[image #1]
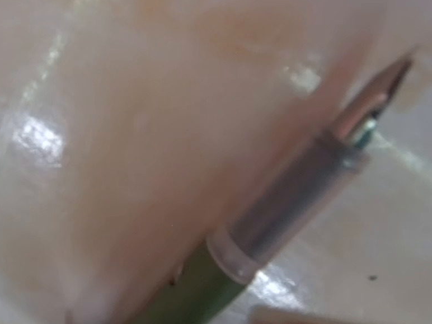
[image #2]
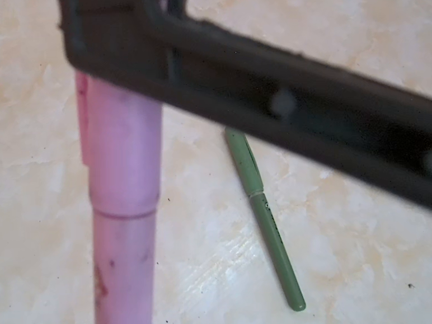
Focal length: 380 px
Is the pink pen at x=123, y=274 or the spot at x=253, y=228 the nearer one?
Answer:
the pink pen at x=123, y=274
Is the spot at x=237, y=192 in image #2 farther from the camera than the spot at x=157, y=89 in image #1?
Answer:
yes
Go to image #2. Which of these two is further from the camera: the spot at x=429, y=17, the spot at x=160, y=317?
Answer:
the spot at x=429, y=17
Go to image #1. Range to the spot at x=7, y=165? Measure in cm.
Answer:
about 7.3 cm
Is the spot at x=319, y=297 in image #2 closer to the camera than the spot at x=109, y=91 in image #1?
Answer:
no
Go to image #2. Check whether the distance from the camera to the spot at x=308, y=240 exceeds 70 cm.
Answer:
no
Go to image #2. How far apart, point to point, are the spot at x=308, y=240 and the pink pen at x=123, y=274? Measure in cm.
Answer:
about 27.1 cm
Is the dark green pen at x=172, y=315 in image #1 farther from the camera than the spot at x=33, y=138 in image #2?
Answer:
no
